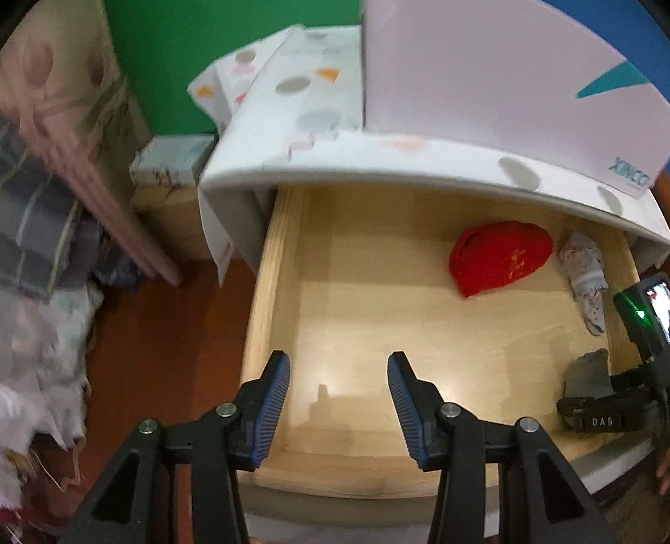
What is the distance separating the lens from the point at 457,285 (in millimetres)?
255

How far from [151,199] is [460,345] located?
1.931ft

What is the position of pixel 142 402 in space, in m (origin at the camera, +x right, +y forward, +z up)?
(-0.472, 0.490, -0.312)

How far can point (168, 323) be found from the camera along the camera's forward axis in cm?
58.2

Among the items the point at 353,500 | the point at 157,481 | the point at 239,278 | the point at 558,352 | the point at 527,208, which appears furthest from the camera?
the point at 239,278

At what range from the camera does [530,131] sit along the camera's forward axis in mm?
128

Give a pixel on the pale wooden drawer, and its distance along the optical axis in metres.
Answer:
(271, 288), 0.185 metres

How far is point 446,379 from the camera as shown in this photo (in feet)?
0.709

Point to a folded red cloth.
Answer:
(502,257)

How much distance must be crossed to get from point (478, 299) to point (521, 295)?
0.187ft

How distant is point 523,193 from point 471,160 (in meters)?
0.038

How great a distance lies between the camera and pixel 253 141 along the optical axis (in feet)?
0.530

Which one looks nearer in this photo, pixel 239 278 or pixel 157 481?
pixel 157 481

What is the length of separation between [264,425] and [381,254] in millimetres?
222

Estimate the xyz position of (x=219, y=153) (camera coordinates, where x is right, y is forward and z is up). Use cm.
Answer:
(-7.7, 16.1, 8.1)

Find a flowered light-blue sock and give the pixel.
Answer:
(585, 271)

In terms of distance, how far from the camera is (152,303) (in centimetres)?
60.9

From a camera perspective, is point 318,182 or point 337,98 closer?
point 318,182

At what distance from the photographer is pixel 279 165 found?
147 millimetres

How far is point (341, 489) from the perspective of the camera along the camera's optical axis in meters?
0.122
